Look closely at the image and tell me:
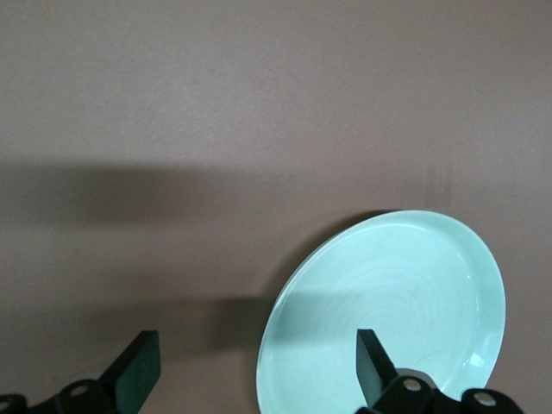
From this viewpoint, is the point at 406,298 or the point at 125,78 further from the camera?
the point at 406,298

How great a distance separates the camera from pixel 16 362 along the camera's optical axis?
0.166m

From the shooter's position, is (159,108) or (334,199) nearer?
(159,108)

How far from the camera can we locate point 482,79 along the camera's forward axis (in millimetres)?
221

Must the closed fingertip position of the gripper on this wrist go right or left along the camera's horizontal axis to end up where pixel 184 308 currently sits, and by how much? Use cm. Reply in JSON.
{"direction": "left", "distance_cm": 4.3}

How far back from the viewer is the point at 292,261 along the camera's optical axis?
20.2 cm

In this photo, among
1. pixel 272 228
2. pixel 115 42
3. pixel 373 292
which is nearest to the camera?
pixel 115 42

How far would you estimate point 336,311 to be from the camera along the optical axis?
0.215 meters

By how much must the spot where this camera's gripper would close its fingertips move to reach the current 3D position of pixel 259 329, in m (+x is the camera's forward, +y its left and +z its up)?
(0.039, 0.002, -0.010)

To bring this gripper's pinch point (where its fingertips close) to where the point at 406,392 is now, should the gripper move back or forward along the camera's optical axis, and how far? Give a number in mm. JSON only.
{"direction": "back", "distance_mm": 65}

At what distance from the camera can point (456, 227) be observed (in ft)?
0.715

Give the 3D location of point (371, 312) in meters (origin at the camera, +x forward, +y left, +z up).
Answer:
(0.223, -0.062, -0.068)

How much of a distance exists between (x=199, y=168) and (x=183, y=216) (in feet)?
0.089

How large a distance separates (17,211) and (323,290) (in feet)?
0.546

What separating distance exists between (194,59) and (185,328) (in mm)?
144

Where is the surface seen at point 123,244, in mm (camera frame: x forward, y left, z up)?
(172, 80, -17)

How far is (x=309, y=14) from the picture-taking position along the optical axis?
18.0cm

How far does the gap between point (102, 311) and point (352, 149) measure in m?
0.166

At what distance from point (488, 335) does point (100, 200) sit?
0.276 meters

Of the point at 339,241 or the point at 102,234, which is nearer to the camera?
the point at 102,234

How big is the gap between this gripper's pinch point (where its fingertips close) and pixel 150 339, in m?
0.050

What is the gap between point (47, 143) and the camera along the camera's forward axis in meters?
0.154

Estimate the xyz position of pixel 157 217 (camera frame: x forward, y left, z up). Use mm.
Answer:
(175, 63, -4)

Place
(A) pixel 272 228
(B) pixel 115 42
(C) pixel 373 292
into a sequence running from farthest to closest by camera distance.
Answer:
(C) pixel 373 292 > (A) pixel 272 228 > (B) pixel 115 42

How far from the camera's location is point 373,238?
0.212m

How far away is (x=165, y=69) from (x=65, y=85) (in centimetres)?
4.6

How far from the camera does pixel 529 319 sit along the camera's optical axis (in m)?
0.275
